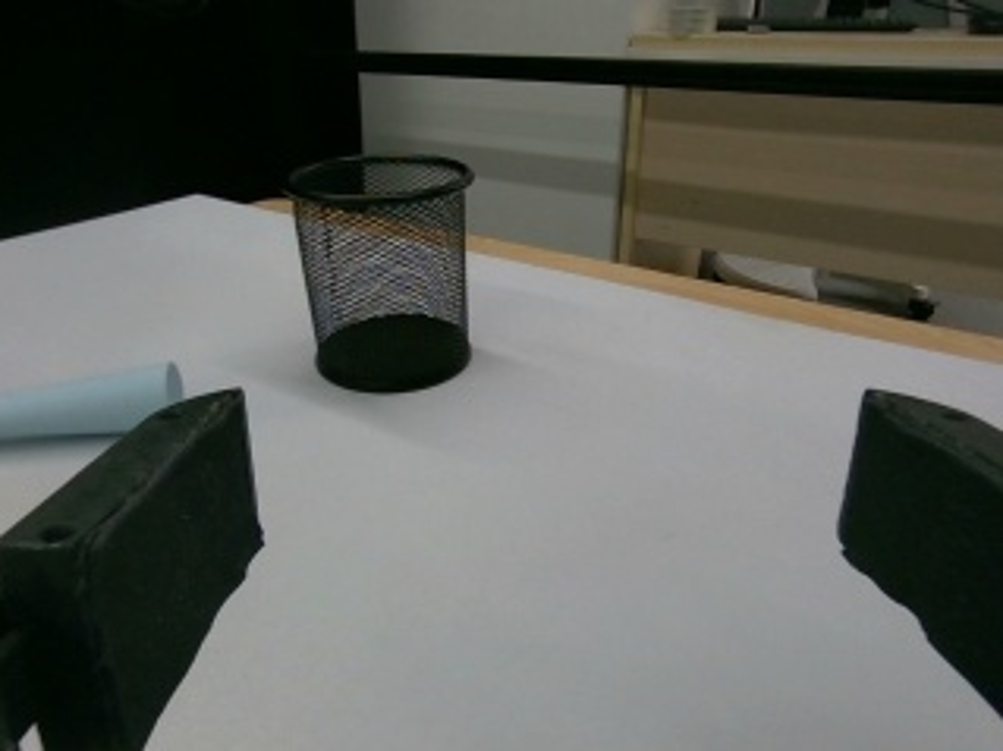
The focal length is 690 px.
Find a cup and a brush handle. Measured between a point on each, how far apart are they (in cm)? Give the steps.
Cup: at (385, 271), depth ≈ 30.9 cm
Brush handle: at (26, 413), depth ≈ 29.0 cm
Gap across the image ≈ 16.3 cm
Depth gap = 30.9 − 29.0 = 1.9 cm
Total distance = √(gap across the image² + depth gap²) = √(16.3² + 1.9²) = 16.4 cm
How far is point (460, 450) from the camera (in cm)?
29.2
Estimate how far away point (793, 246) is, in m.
1.401
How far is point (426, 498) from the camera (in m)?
0.265
